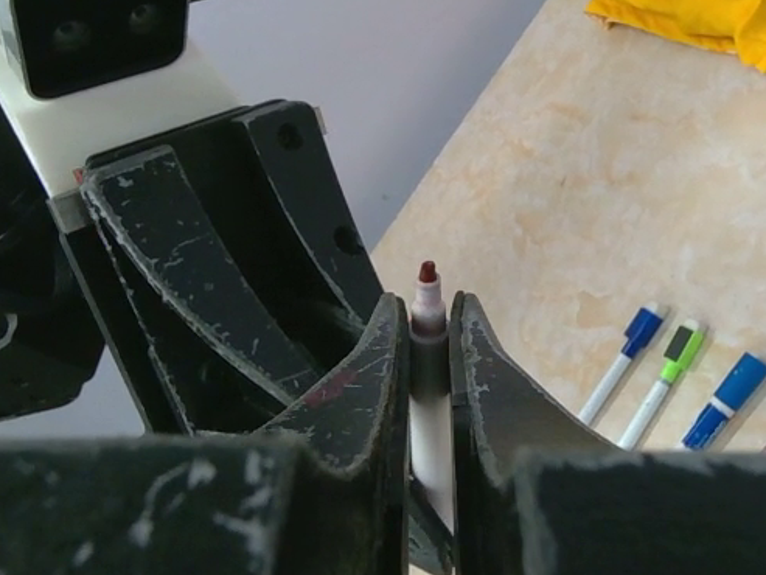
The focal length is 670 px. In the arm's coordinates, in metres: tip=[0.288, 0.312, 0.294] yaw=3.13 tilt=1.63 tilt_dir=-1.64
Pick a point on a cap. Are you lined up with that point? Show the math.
Cap: pixel (749, 372)
Where the gripper would land if lowered vertically: right of the picture
Error right in the picture ≈ -0.017 m
Error up in the picture ≈ 0.109 m
Picture right, in the arm's axes = (cos(yaw), sin(yaw)) = (cos(3.13), sin(3.13)) = (-1.000, 0.012)
Picture up, in the arm's axes = (-sin(yaw), cos(yaw)) = (-0.012, -1.000)
Move = error right × picture right + error up × picture up = -0.017 × (-1.000, 0.012) + 0.109 × (-0.012, -1.000) = (0.016, -0.109) m
Goal = tip + move = (0.288, 0.312) + (0.016, -0.109) = (0.304, 0.203) m
Length of the move = √(0.016² + (-0.109)²) = 0.110 m
Lined up (within 0.02 m)? 0.110 ≥ 0.02, so no
